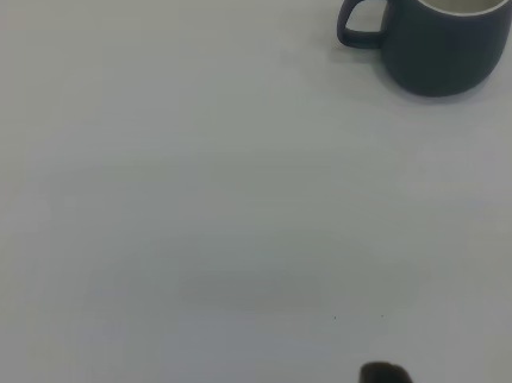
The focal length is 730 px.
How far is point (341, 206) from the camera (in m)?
0.530
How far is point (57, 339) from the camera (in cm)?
49.3
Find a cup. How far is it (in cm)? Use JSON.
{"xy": [447, 22], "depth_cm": 50.0}
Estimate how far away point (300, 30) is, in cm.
59.9
